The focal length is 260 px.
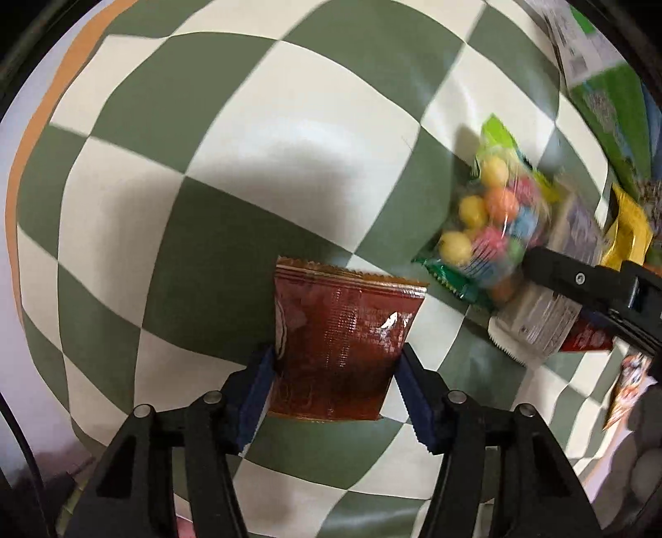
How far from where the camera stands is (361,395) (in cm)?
10.3

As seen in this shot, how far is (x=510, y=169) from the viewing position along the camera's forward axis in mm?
98

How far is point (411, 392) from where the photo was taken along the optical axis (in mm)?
84

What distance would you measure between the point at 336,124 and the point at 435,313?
107 mm

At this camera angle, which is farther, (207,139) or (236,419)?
(207,139)

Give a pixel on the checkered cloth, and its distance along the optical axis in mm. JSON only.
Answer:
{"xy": [248, 123], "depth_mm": 94}

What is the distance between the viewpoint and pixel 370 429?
130 millimetres

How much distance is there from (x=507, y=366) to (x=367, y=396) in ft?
0.37

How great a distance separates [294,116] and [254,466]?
0.19m

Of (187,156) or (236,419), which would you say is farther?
(187,156)

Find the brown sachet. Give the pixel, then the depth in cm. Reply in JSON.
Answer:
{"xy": [339, 335], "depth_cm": 9.8}

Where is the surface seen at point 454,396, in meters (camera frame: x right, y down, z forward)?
(0.040, 0.038, 0.070)

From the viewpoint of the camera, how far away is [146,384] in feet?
0.33

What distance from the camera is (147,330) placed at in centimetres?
9.7

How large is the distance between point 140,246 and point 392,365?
124 mm

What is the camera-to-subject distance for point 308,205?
105 mm

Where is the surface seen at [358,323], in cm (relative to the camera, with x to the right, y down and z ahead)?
(1.0, 1.6, 9.8)

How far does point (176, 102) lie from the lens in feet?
0.27
